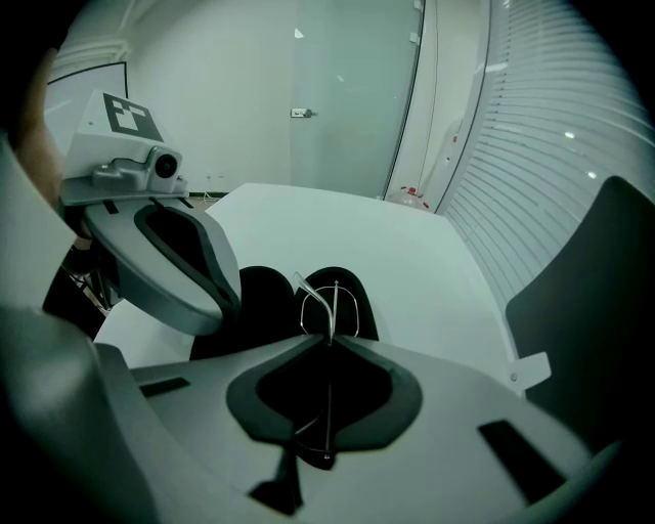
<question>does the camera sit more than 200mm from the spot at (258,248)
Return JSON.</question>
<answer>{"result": true}</answer>
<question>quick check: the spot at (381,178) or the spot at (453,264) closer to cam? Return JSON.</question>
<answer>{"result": "spot at (453,264)"}</answer>
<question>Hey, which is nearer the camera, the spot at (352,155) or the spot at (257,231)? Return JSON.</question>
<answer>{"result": "spot at (257,231)"}</answer>
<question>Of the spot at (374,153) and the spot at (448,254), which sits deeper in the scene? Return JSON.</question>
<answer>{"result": "spot at (374,153)"}</answer>
